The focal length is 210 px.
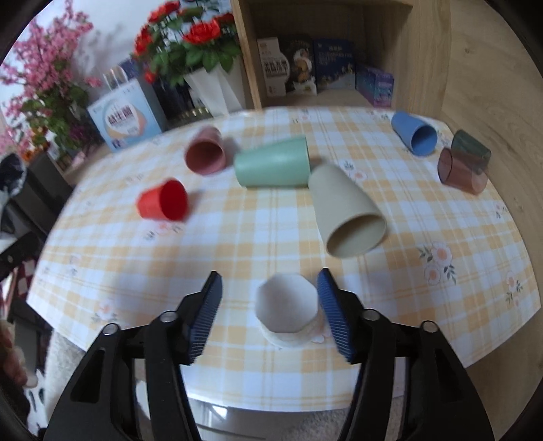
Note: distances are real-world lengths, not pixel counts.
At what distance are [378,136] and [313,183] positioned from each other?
257mm

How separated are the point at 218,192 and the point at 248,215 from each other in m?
0.078

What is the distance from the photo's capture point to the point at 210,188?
341 millimetres

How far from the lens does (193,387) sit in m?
0.162

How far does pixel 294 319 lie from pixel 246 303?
101 mm

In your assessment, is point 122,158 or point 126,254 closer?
point 126,254

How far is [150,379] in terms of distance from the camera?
0.134 ft

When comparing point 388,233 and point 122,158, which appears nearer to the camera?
point 388,233

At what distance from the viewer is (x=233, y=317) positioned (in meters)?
0.209

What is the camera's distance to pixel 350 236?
0.236 meters

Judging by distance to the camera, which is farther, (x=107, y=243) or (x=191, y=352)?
(x=107, y=243)

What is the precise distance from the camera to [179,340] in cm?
6.4

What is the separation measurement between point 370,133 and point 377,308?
36.2 centimetres

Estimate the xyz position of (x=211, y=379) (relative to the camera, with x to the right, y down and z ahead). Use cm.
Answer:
(-5.8, 15.9, 16.8)

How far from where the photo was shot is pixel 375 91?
481 millimetres

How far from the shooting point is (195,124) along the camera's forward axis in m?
0.526

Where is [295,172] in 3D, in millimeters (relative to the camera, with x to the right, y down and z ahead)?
(36, -70, 270)
